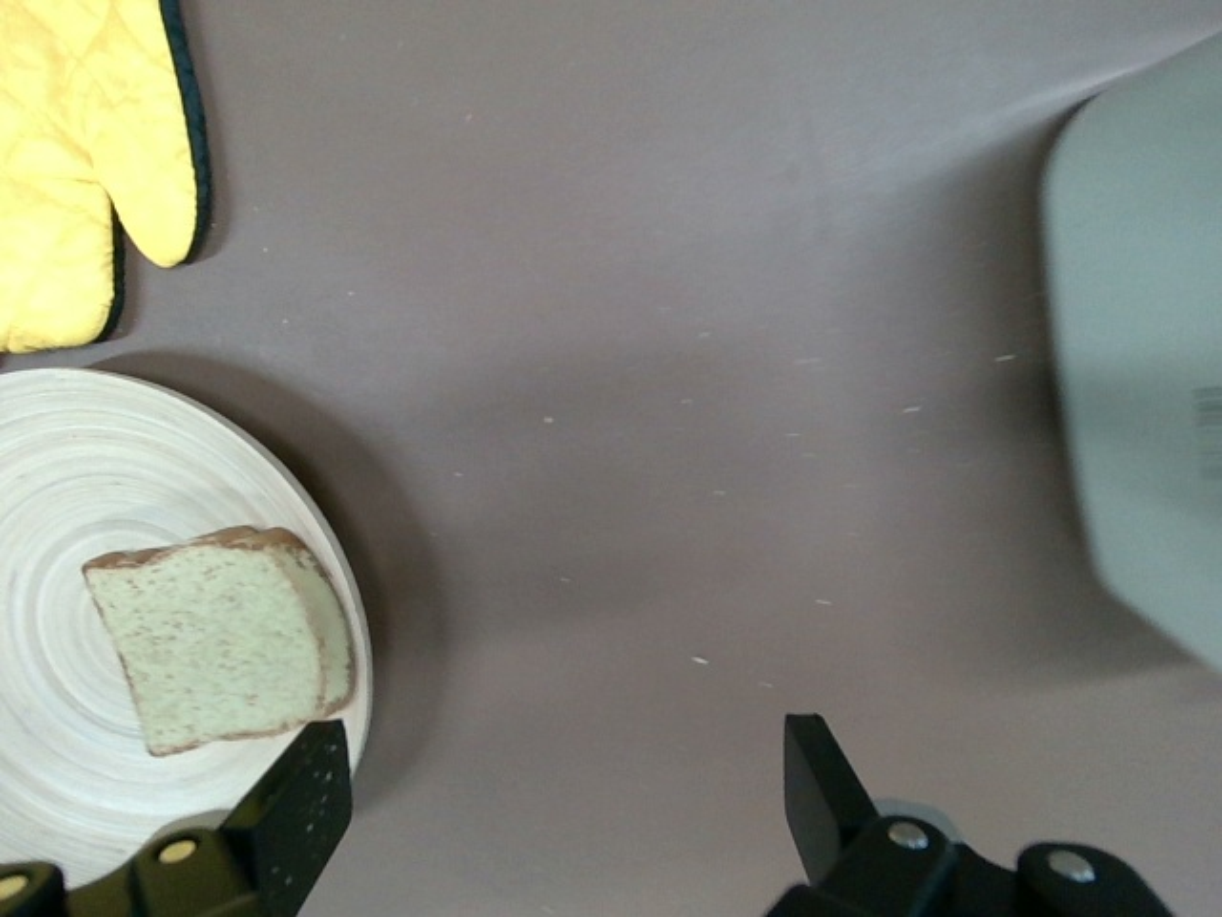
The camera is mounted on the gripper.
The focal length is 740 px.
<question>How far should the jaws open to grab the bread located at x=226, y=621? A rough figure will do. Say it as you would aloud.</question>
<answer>Twelve centimetres</answer>
